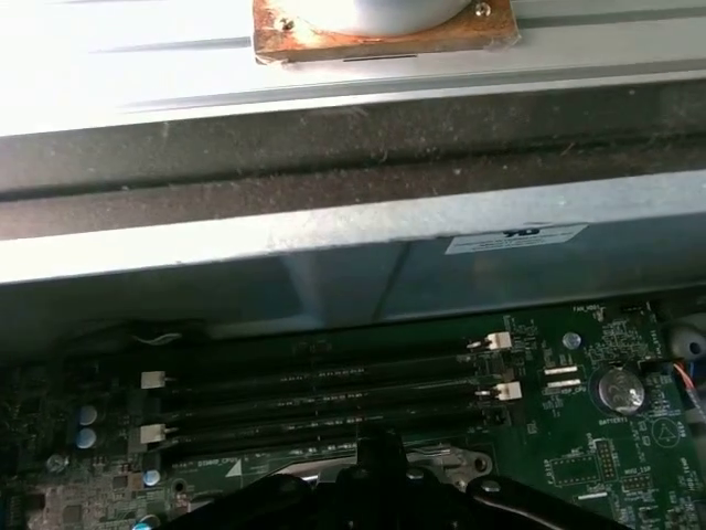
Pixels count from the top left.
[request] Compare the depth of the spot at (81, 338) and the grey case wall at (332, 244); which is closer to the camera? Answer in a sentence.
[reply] Of the two, the spot at (81, 338) and the grey case wall at (332, 244), the one nearest the camera is the grey case wall at (332, 244).
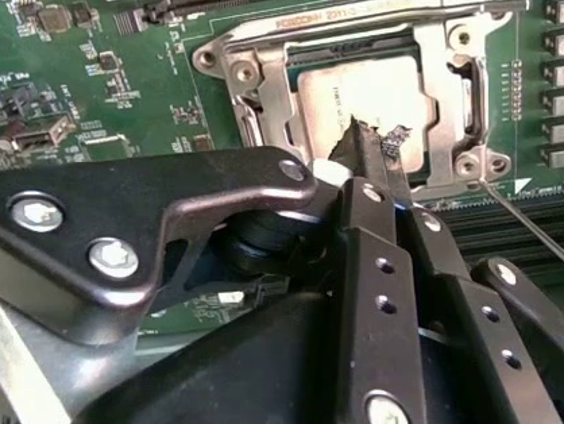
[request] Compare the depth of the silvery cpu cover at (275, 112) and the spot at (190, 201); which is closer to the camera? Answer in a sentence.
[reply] Of the two, the silvery cpu cover at (275, 112) and the spot at (190, 201), the one nearest the camera is the spot at (190, 201).
